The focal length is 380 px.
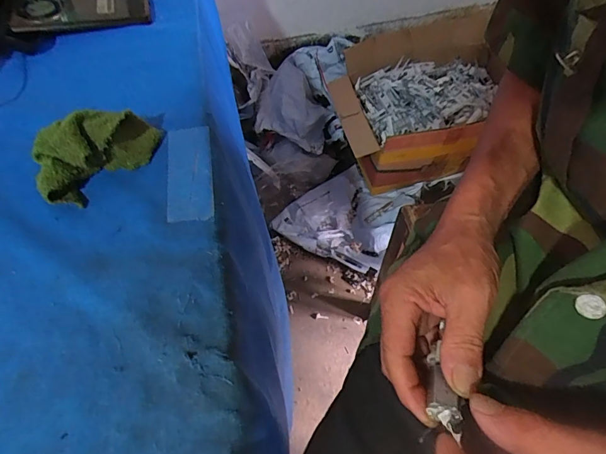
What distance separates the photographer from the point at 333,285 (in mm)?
972

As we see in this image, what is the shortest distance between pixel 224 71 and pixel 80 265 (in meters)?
0.311

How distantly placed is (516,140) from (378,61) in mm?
820

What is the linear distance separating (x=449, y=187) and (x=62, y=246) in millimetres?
983

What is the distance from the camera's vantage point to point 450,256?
268 mm

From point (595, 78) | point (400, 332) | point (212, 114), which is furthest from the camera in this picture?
point (212, 114)

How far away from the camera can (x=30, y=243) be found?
0.332m

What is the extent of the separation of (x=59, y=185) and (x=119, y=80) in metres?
0.196

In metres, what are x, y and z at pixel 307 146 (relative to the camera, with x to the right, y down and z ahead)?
(0.013, -0.223, 1.055)

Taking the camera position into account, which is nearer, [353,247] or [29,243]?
[29,243]

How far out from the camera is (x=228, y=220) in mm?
357

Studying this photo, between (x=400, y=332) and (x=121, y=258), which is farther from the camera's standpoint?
(x=121, y=258)

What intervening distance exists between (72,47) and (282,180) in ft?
2.120

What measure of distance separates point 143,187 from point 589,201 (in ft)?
1.131

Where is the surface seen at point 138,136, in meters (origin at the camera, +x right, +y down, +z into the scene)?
(-0.158, -0.087, 0.368)

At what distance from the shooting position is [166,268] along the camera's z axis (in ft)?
1.001

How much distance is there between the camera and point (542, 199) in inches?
11.44

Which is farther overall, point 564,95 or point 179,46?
point 179,46

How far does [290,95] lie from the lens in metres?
1.024

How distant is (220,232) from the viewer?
13.12 inches

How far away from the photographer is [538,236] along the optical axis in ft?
0.934

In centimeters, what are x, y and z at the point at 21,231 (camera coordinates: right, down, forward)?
(-25.1, 0.4, 34.1)

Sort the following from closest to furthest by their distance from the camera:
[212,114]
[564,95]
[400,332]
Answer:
[564,95], [400,332], [212,114]
